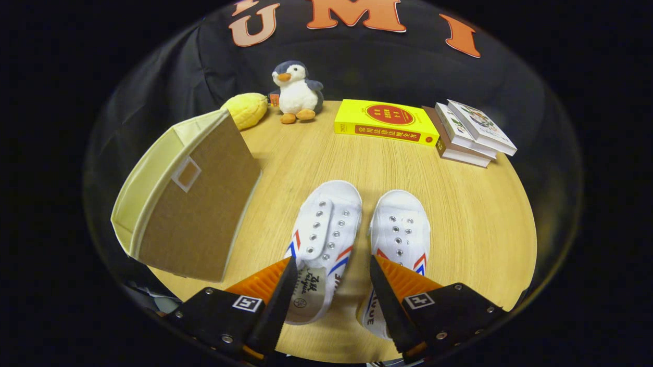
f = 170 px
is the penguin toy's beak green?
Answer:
no, the penguin toy's beak is orange.
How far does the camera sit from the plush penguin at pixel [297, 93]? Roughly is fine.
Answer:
40 centimetres, roughly.
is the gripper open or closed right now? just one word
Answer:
open
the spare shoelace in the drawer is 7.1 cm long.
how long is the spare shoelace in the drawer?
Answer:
7.1 cm
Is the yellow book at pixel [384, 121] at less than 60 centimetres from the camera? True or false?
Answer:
true
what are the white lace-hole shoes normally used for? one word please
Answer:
walking
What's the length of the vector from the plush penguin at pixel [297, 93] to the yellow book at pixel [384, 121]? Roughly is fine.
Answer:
They're about 25 centimetres apart.
